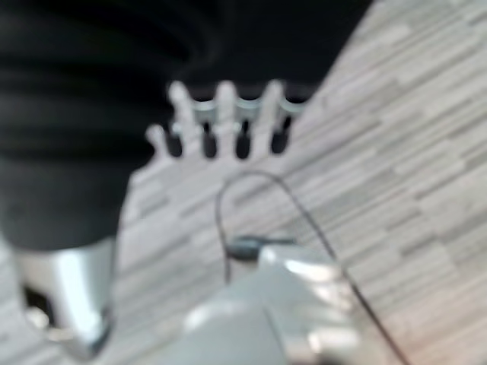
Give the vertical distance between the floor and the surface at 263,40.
about 52.7 cm
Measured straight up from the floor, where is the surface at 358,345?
about 36.9 cm
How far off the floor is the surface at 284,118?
about 50.7 cm
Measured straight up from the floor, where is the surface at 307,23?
about 53.1 cm
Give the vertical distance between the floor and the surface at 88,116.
about 56.6 cm
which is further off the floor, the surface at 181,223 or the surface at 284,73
the surface at 284,73
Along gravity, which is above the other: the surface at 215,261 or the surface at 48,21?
the surface at 48,21
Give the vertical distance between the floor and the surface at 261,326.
about 37.0 cm
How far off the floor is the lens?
about 62.6 cm
